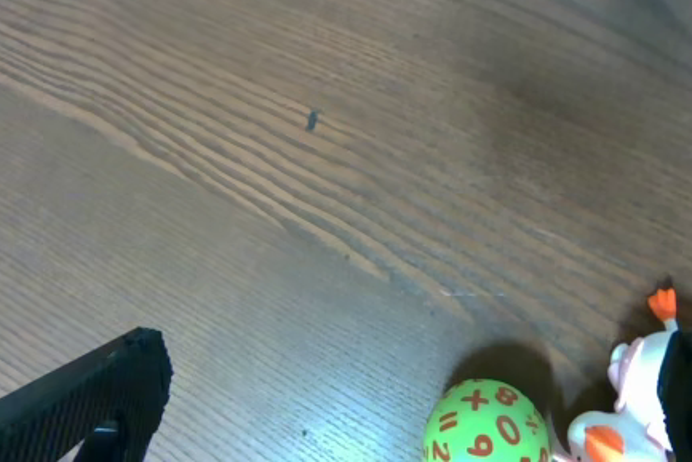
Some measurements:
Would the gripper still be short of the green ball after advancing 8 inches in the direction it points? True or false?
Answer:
False
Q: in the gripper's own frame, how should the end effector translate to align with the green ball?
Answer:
1.6 inches right and 5.8 inches down
